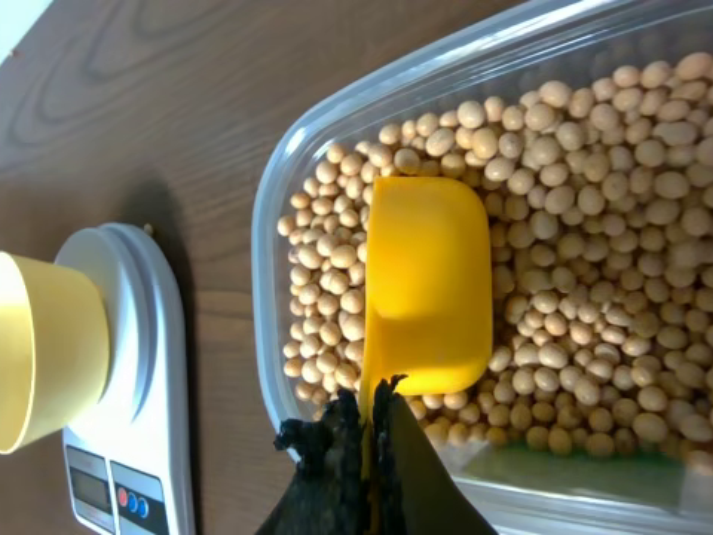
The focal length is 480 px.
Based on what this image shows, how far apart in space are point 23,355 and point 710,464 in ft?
1.272

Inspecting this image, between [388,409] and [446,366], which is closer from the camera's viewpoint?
[388,409]

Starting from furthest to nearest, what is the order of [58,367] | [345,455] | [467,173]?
[58,367] > [467,173] > [345,455]

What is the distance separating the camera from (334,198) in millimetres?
158

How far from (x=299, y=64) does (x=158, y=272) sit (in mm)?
151

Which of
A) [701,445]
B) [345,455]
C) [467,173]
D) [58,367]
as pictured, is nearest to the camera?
[345,455]

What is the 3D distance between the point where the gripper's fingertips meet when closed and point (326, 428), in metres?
0.014

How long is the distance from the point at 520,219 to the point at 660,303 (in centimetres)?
4.0

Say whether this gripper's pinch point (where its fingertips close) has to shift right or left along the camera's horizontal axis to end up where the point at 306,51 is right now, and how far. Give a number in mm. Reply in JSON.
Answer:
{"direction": "left", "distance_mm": 25}

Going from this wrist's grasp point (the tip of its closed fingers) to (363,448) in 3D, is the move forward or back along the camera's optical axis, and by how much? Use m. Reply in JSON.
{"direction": "back", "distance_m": 0.017}

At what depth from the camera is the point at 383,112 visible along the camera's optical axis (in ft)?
0.455

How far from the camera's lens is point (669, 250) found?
4.60 inches

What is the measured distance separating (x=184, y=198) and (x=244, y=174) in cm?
6.1

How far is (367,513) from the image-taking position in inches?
2.43

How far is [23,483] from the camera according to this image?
48.5 centimetres

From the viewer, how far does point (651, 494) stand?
0.102 metres

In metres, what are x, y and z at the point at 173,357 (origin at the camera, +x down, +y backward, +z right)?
(0.054, -0.290, -0.111)

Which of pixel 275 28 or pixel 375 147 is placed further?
pixel 275 28

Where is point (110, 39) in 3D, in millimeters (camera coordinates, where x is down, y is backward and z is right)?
(-189, -393, -203)

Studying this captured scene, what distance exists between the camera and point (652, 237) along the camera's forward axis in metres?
0.118

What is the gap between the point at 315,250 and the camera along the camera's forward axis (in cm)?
15.9

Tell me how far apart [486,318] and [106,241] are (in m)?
0.264

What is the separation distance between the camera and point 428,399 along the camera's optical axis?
0.470 ft

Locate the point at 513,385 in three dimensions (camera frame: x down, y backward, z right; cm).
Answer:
(3.4, -13.8, 4.5)

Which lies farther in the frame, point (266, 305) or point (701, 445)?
point (266, 305)

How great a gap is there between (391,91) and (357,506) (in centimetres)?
10.6

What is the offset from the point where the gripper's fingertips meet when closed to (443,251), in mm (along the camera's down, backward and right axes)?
(-38, -29, 23)
